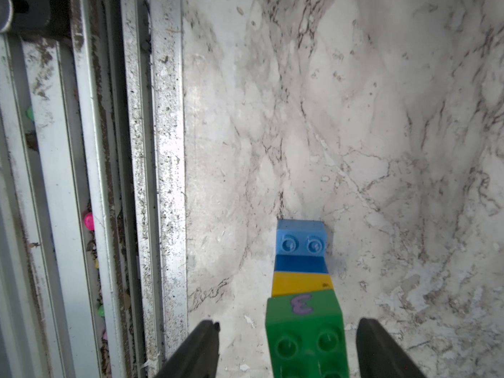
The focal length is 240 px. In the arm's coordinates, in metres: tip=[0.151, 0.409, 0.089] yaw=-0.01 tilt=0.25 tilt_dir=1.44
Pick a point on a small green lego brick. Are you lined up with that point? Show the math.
Small green lego brick: at (305, 326)
Spot straight below the gripper: (283, 334)
Error right in the picture ≈ 0.009 m
Error up in the picture ≈ 0.003 m
Picture right, in the arm's axes = (cos(yaw), sin(yaw)) = (cos(-0.01), sin(-0.01)) = (1.000, -0.010)
Picture up, in the arm's axes = (-sin(yaw), cos(yaw)) = (0.010, 1.000)
Move = error right × picture right + error up × picture up = 0.009 × (1.000, -0.010) + 0.003 × (0.010, 1.000) = (0.009, 0.003) m
Goal = tip + move = (0.151, 0.409) + (0.009, 0.003) = (0.160, 0.412) m
Length of the move = √(0.009² + 0.003²) = 0.009 m
Lined up (within 0.02 m)? 0.009 < 0.02, so yes
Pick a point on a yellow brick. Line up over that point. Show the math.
Yellow brick: at (290, 283)
Spot straight below the gripper: (283, 334)
Error right in the picture ≈ 0.005 m
Error up in the picture ≈ 0.004 m
Picture right, in the arm's axes = (cos(yaw), sin(yaw)) = (cos(-0.01), sin(-0.01)) = (1.000, -0.010)
Picture up, in the arm's axes = (-sin(yaw), cos(yaw)) = (0.010, 1.000)
Move = error right × picture right + error up × picture up = 0.005 × (1.000, -0.010) + 0.004 × (0.010, 1.000) = (0.005, 0.004) m
Goal = tip + move = (0.151, 0.409) + (0.005, 0.004) = (0.156, 0.413) m
Length of the move = √(0.005² + 0.004²) = 0.006 m
Lined up to begin with (within 0.02 m)? 0.006 < 0.02, so yes
